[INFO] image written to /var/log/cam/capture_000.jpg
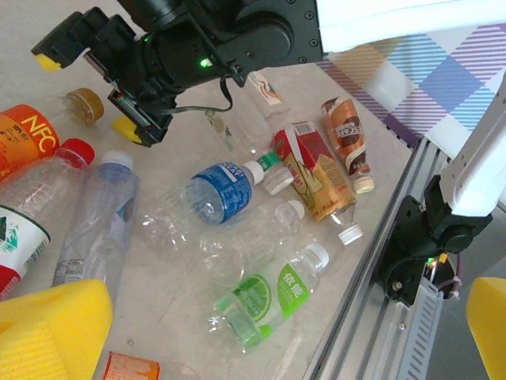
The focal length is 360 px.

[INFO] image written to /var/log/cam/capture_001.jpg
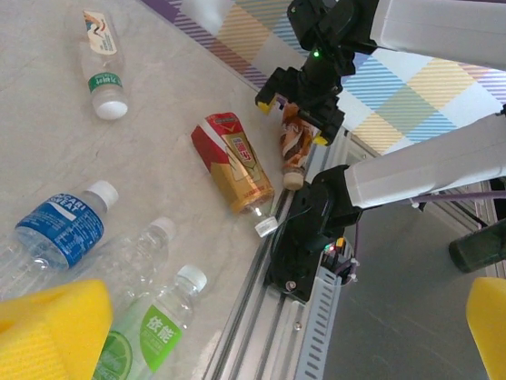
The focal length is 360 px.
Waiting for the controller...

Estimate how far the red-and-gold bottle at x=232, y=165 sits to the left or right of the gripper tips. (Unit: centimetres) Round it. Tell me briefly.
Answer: 7 centimeters left, roughly.
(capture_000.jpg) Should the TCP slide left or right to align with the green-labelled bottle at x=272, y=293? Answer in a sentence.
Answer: It's left for the green-labelled bottle at x=272, y=293.
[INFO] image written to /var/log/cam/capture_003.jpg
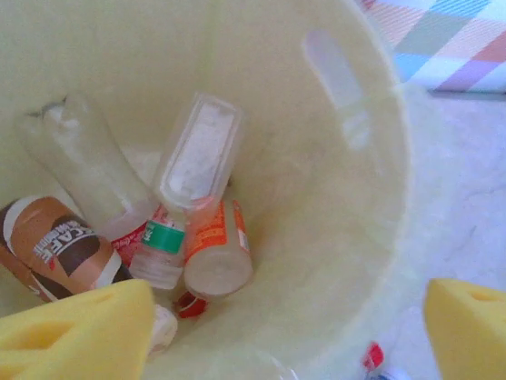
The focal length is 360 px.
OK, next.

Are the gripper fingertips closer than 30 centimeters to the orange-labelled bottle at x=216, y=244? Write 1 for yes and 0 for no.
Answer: 1
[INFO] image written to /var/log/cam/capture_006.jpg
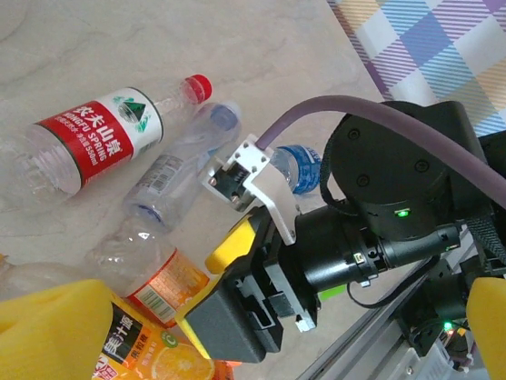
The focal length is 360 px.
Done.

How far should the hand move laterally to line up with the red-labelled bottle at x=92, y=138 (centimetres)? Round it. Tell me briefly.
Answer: About 15 centimeters left, I think.
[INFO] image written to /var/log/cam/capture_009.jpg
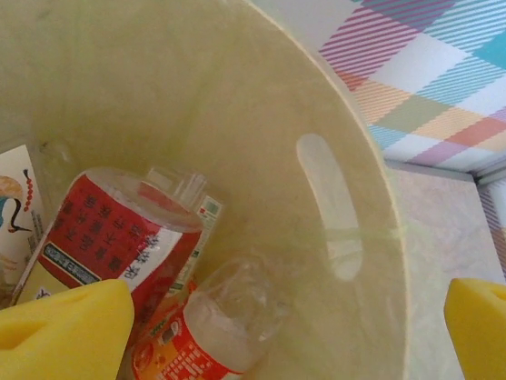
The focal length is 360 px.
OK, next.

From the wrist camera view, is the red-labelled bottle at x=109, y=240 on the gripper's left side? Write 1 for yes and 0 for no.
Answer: 1
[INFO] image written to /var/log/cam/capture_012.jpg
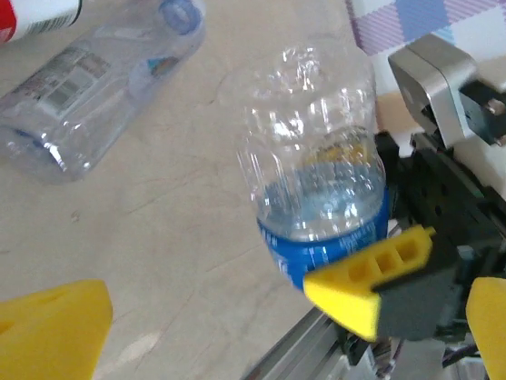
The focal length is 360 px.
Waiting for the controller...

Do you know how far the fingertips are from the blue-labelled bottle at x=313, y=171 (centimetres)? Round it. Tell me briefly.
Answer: Around 8 centimeters to the blue-labelled bottle at x=313, y=171.
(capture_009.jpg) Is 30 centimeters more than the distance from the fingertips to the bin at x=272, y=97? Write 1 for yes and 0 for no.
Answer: 1
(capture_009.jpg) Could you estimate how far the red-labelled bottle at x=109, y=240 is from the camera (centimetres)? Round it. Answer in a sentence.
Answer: It's 17 centimeters away.
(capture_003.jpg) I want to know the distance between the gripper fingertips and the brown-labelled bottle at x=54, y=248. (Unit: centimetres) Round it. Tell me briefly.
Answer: Estimated at 23 centimeters.
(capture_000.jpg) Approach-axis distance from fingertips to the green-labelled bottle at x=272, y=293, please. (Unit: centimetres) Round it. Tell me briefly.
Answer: Estimated 20 centimeters.
